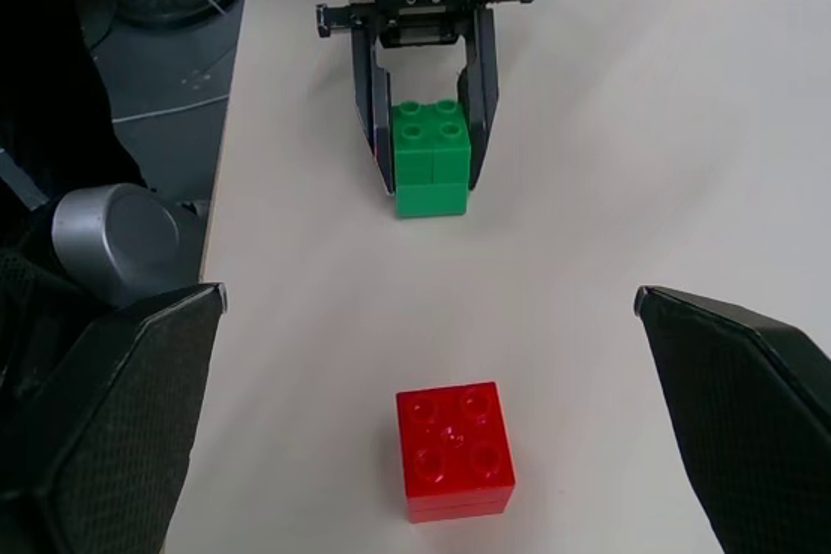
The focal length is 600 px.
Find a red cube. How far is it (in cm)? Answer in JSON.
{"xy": [453, 451], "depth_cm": 16.6}
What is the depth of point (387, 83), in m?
0.25
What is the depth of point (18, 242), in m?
0.37
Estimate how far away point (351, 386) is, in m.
0.22
